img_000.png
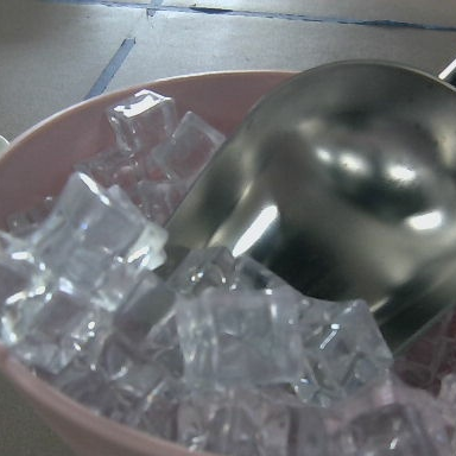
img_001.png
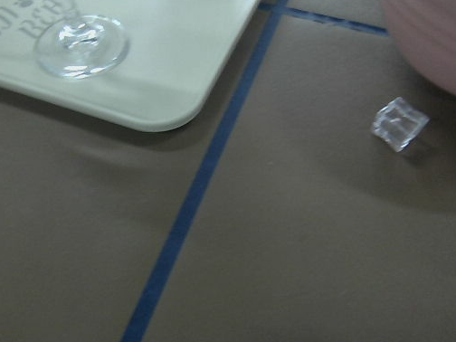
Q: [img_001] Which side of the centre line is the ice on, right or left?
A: right
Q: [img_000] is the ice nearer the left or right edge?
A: left
